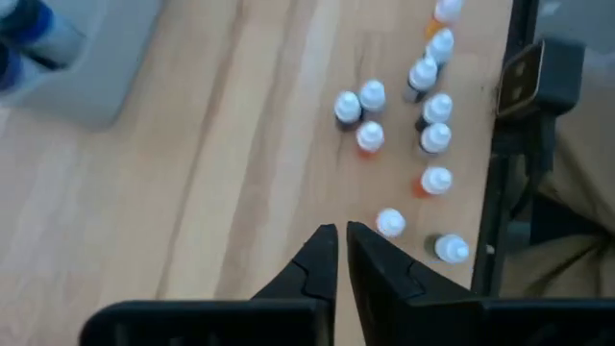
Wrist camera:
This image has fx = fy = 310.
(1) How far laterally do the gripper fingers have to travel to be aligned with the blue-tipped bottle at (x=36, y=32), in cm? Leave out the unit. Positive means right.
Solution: -20.1
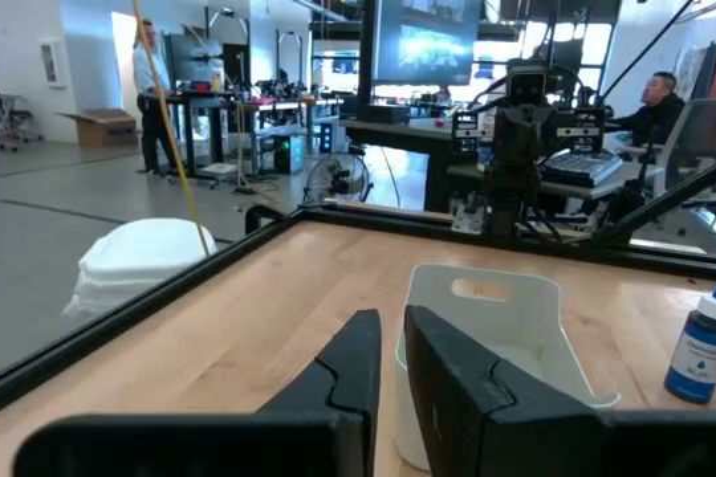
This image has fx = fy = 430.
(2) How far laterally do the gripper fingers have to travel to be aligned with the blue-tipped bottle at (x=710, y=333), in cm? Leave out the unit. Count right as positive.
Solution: 29.0
